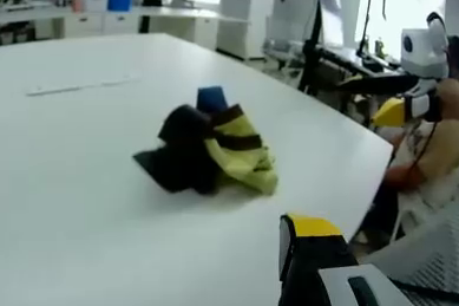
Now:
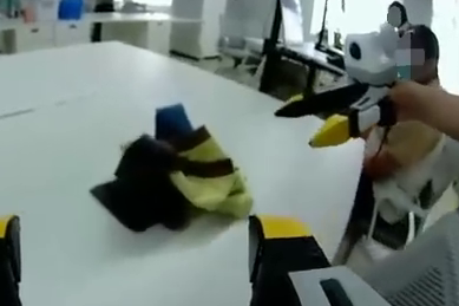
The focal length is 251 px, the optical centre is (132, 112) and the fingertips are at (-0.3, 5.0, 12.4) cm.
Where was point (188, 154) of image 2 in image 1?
[222, 128]
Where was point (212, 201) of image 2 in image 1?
[241, 171]
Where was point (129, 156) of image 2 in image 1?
[171, 120]
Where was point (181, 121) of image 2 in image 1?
[219, 99]
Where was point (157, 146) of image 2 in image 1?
[196, 116]
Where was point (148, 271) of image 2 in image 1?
[177, 226]
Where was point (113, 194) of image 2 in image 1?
[154, 158]
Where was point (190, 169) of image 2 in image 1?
[223, 141]
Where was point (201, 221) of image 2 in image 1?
[229, 190]
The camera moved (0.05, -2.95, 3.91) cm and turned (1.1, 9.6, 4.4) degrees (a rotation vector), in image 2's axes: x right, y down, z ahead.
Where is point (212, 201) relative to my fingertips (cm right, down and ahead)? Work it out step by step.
Same point in image 1: (241, 171)
Lens distortion: too large to triangulate
Depth ≈ 25.1 cm
Right of the camera ≈ 8.7 cm
Down from the camera ≈ 9.6 cm
Offset = (right, down, depth) - fingertips = (8.7, 9.6, 25.1) - (-0.3, 5.0, 12.4) = (9.0, 4.6, 12.7) cm
Between the fingers? no
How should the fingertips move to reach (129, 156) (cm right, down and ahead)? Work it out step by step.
Same point in image 1: (171, 120)
Lens distortion: small
Corrected for the turn = (171, 120) rotated by (-1.1, -9.6, -4.4) degrees = (129, 123)
Shift in y = 123 - 156 = -33 px
Pixels from centre = 123 - 112 = 11 px
Depth = (focal length × move down - pixels from centre × move ahead) / shift = (251 × (-2.95) - 11 × 3.91) / (-33) = (-740.45 - 43.01) / (-33) = -783.46 / (-33) = 23.7 cm
Right of the camera = (x - centre x) × depth / focal length = (129 - 132) × 23.7 / 251 = -0.3 cm
Down from the camera = (y - centre y) × depth / focal length = (156 - 112) × 23.7 / 251 = 4.2 cm
Offset = (right, down, depth) - fingertips = (-0.3, 4.2, 23.7) - (-0.3, 5.0, 12.4) = (0.0, -0.8, 11.3) cm
Between the fingers? no
